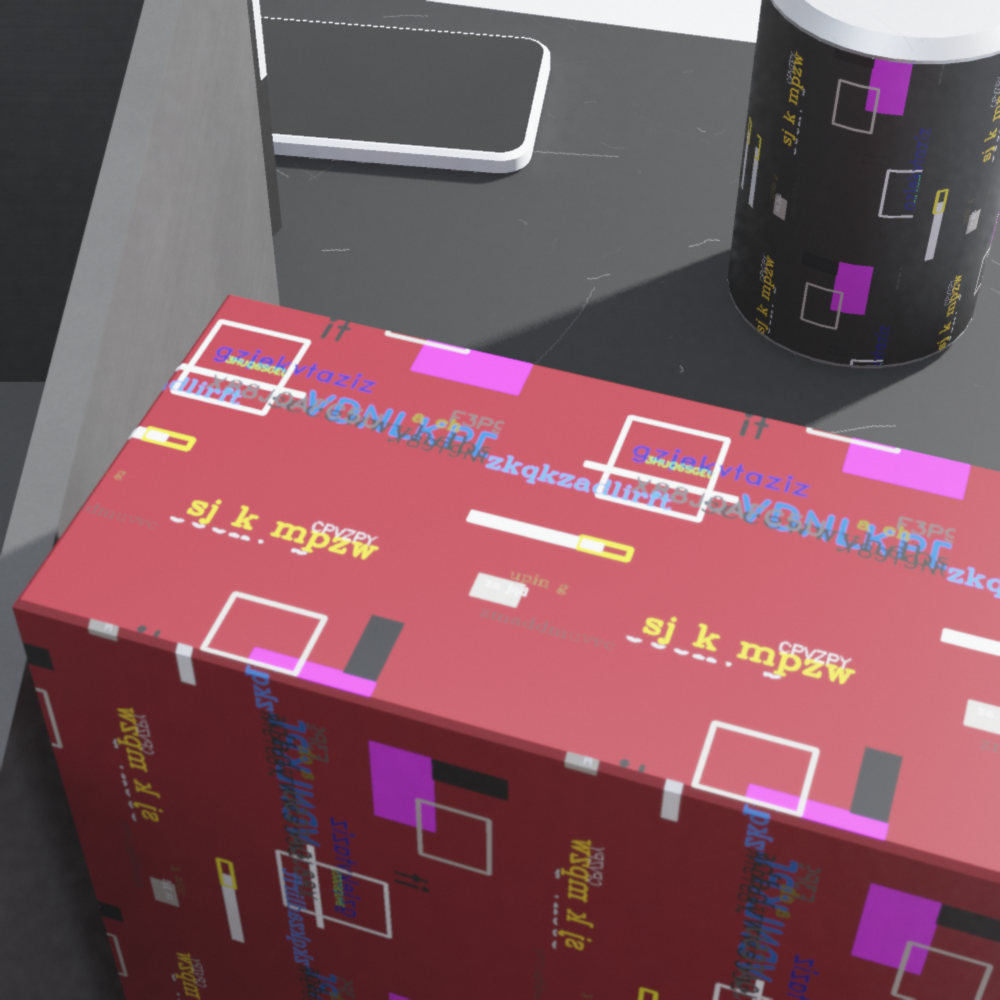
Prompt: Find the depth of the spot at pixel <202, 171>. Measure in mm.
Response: Approximately 374 millimeters

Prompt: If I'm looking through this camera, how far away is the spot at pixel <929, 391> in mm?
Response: Approximately 522 millimeters

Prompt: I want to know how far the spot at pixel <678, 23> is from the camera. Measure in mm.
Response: Approximately 1942 millimeters

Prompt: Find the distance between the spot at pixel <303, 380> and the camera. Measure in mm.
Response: Approximately 232 millimeters

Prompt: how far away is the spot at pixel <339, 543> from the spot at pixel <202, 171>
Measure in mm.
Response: Approximately 182 millimeters

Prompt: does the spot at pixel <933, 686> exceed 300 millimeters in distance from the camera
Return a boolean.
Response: False

